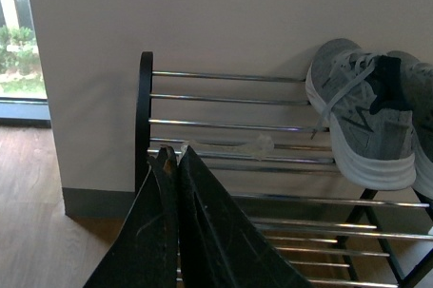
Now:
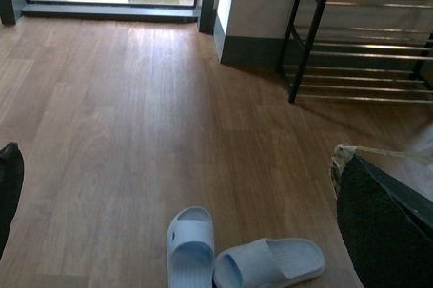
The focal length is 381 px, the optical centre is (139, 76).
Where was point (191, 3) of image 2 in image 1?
hidden
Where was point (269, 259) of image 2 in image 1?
out of view
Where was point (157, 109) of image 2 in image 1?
hidden
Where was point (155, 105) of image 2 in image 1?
hidden
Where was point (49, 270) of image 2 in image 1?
out of view
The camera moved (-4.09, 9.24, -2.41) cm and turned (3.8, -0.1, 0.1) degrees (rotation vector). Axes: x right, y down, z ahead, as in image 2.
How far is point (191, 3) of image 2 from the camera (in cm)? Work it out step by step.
Match in image 1: hidden, so can't triangulate
Estimated depth ≈ 167.0 cm
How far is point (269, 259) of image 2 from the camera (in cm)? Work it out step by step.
Match in image 1: out of view, so can't triangulate
Estimated depth ≈ 63.0 cm
